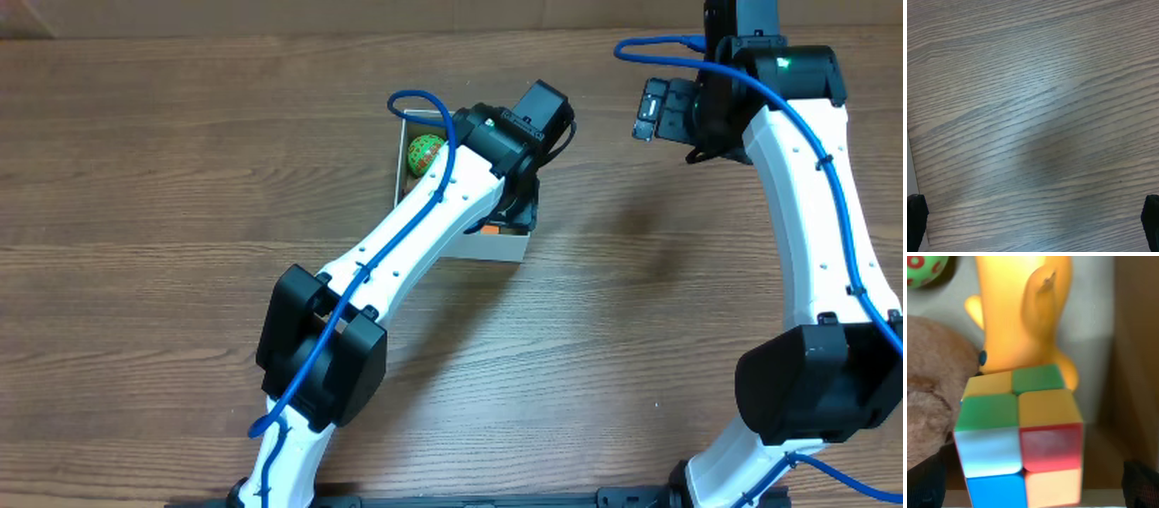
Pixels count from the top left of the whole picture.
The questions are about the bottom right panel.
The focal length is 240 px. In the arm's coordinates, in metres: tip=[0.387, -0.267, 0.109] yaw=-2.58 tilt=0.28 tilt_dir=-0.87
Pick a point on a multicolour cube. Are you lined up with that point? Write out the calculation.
Multicolour cube: at (1021, 441)
Going straight down, the gripper lands at: (1033, 466)
Offset right in the picture ~ -0.004 m
Offset up in the picture ~ 0.012 m
Picture right, in the arm's axes = (cos(yaw), sin(yaw)) = (cos(-2.58), sin(-2.58)) = (-0.846, -0.533)
Picture up, in the arm's axes = (-sin(yaw), cos(yaw)) = (0.533, -0.846)
Move = offset right * picture right + offset up * picture up = -0.004 * (-0.846, -0.533) + 0.012 * (0.533, -0.846) = (0.010, -0.008) m
Target = tip + move = (0.387, -0.267) + (0.010, -0.008) = (0.397, -0.275) m
Length of the move = sqrt(0.010**2 + (-0.008)**2) = 0.013 m
Lined up (within 0.02 m)? 0.013 < 0.02, so yes
